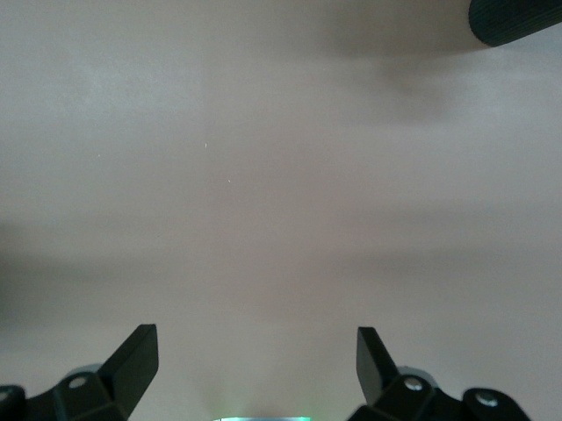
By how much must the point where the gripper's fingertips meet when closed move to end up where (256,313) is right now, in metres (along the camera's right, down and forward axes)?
(-0.036, 0.123, 0.445)

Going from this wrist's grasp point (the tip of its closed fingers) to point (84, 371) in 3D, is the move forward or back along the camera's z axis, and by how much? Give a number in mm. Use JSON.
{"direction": "back", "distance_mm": 41}

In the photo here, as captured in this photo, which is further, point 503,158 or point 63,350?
point 63,350

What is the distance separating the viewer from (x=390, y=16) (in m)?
0.502

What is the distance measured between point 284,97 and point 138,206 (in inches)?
11.71

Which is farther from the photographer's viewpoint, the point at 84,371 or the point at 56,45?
the point at 56,45

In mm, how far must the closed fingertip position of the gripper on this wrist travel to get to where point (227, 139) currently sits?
421

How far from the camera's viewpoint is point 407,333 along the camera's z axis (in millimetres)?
621

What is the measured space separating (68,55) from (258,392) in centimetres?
66.0

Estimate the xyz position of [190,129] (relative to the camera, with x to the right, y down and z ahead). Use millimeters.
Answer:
(-147, -130, 534)

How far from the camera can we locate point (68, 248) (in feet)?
1.890

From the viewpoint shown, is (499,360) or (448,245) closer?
(448,245)

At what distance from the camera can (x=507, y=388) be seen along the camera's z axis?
64.9 cm

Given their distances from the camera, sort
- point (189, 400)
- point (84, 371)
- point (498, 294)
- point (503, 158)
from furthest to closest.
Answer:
point (189, 400)
point (498, 294)
point (503, 158)
point (84, 371)

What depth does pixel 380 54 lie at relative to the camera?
1.685 ft

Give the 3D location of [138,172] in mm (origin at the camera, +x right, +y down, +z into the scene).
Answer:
(-235, -64, 549)

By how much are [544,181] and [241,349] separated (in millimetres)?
601

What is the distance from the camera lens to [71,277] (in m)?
0.588

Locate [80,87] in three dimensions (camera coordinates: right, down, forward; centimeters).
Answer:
(-31.2, -19.2, 51.8)

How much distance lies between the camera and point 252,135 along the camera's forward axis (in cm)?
53.8

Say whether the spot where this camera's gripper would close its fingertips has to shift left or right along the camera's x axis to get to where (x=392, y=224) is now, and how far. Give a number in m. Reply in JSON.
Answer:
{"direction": "right", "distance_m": 0.196}

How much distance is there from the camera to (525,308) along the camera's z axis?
612 millimetres

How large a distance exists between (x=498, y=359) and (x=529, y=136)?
16.19 inches

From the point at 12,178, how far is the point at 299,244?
48.1 centimetres

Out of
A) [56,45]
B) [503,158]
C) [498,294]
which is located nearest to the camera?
[56,45]

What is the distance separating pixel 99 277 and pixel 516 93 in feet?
2.472

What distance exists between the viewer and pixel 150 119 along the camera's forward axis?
0.530 meters
